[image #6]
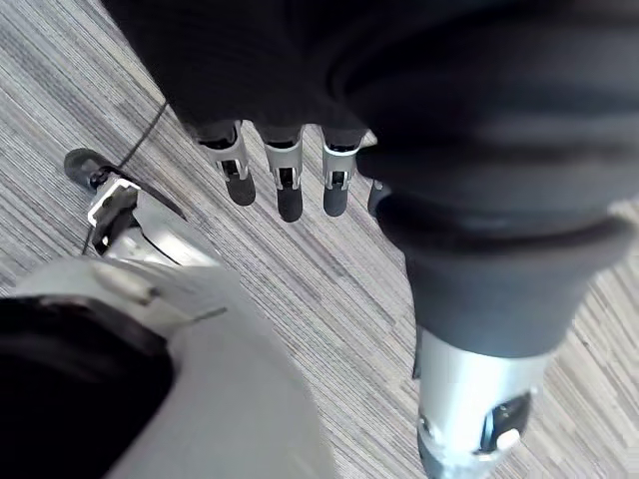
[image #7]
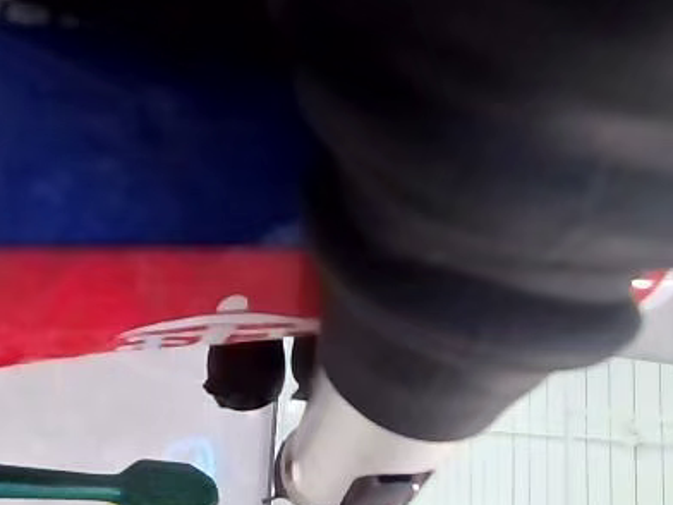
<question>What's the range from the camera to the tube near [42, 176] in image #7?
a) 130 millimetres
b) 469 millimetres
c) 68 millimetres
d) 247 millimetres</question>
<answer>c</answer>
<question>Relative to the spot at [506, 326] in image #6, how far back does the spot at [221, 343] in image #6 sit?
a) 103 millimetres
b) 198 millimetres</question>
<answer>a</answer>
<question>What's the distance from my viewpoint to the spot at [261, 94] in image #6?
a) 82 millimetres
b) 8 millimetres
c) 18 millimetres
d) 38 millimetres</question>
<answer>a</answer>
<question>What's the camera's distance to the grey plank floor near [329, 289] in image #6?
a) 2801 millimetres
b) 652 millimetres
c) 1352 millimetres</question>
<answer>b</answer>
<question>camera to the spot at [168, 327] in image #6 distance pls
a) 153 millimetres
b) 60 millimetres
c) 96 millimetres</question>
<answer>a</answer>
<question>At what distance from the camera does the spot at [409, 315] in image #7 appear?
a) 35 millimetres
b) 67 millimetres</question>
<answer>b</answer>
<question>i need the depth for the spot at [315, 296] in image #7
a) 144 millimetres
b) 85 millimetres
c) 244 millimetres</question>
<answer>b</answer>
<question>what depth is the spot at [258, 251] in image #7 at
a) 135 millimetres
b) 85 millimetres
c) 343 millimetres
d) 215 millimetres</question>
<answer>b</answer>
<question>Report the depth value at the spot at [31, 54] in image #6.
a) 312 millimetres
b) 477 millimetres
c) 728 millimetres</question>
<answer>b</answer>
